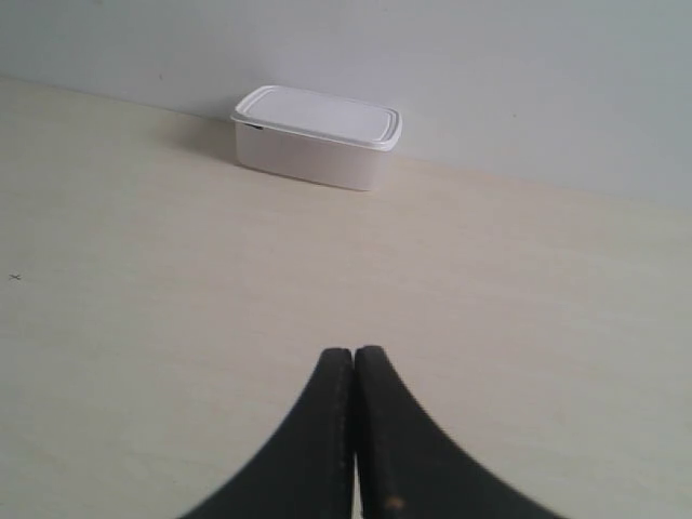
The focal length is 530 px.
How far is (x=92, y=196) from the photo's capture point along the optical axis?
52.6 centimetres

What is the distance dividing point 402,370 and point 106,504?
0.660 feet

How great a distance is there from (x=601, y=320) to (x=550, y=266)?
8.1cm

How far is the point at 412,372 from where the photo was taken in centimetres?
38.5

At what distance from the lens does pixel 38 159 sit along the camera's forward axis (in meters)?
0.571

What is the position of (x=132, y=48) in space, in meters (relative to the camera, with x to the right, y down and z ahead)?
(-0.277, -0.249, 0.702)

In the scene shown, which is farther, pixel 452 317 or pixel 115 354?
pixel 452 317

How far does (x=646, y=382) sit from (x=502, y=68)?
38.1 cm

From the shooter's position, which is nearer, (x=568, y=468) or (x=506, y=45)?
(x=568, y=468)

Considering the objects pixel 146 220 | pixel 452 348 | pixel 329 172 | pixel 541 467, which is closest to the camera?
pixel 541 467

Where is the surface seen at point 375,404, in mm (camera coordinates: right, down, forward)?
(5, 28, 90)

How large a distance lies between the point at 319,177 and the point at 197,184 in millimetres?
135

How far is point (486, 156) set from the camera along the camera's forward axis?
2.282ft

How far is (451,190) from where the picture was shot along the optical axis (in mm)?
650

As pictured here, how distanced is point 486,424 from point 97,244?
344 mm

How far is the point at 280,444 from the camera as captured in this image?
0.258 feet

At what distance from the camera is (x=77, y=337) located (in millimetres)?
369

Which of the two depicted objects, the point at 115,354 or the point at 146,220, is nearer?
the point at 115,354

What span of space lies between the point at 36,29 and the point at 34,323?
51.4cm

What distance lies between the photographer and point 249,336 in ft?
1.289

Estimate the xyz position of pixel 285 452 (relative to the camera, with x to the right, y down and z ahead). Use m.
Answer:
(-0.008, 0.031, 0.076)

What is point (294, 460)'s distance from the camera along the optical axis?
74mm

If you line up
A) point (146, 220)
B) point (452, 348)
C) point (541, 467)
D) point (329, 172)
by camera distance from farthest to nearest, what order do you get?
point (329, 172), point (146, 220), point (452, 348), point (541, 467)
